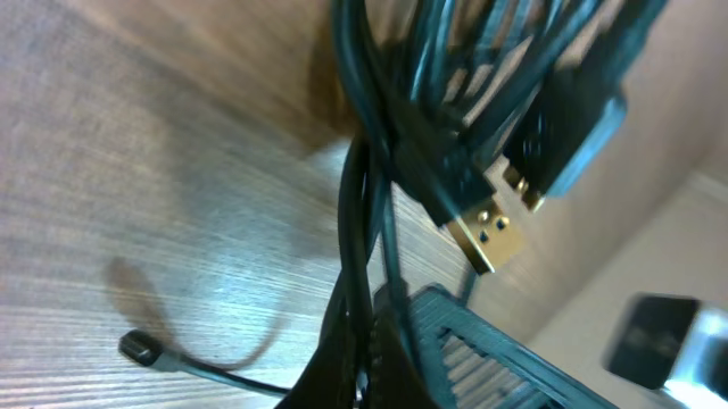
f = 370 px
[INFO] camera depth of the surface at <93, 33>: 8.8 cm
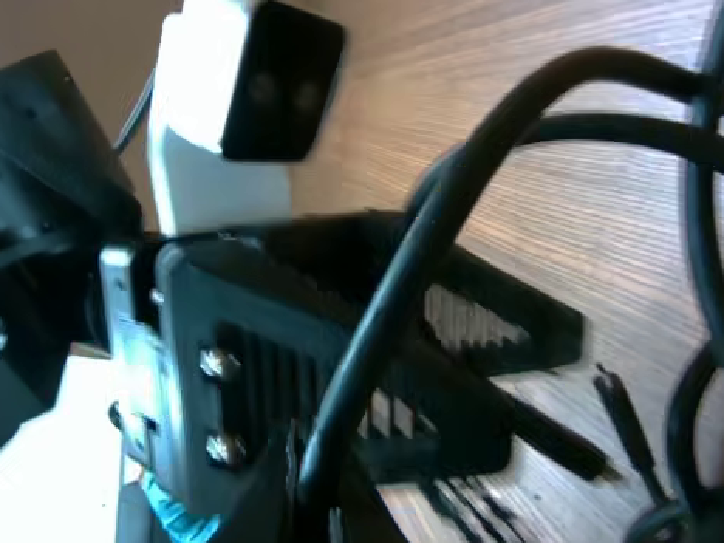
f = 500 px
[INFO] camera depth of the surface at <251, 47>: 12.6 cm
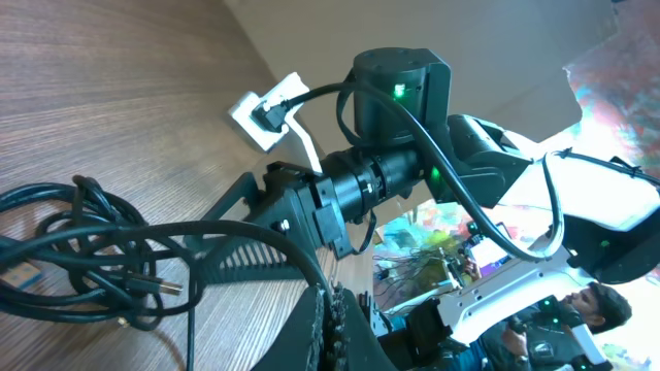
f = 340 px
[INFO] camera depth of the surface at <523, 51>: 84.1 cm
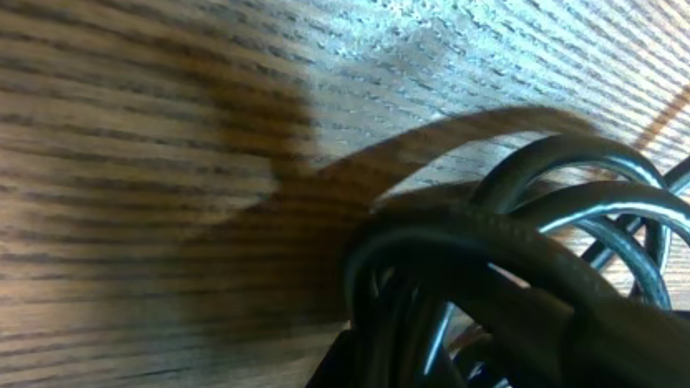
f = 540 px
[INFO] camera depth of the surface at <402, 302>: 8.3 cm
